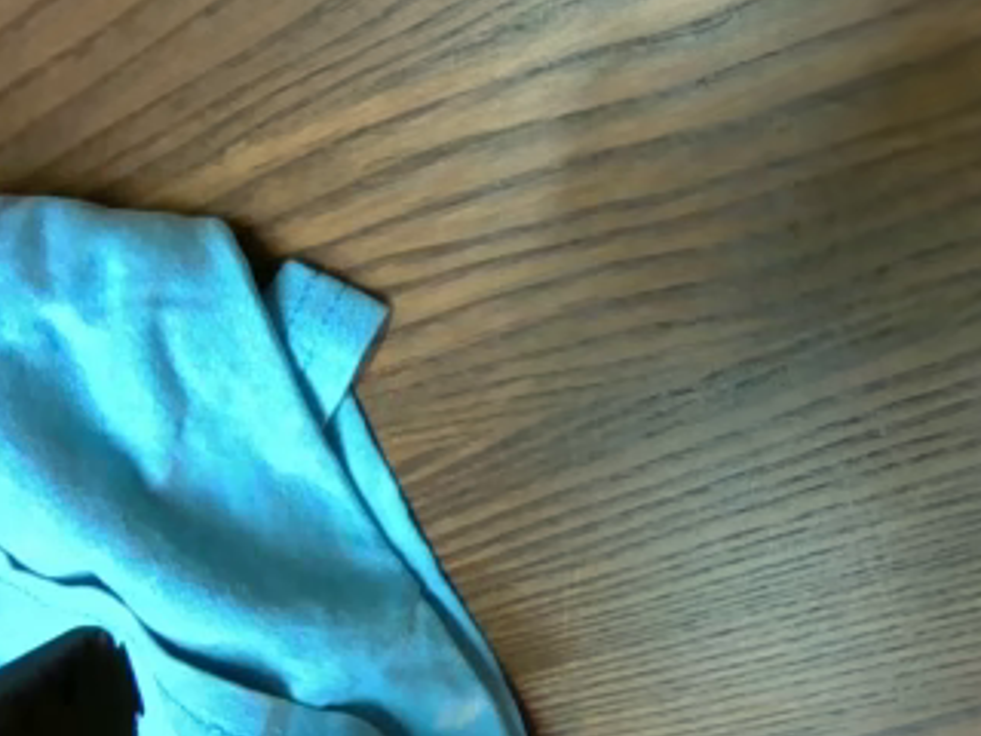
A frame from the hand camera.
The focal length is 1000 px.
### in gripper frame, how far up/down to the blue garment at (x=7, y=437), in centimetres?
Down by 2.2 centimetres

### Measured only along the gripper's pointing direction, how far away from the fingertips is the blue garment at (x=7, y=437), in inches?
3.2 inches

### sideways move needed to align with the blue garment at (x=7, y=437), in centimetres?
Left by 10.5 centimetres

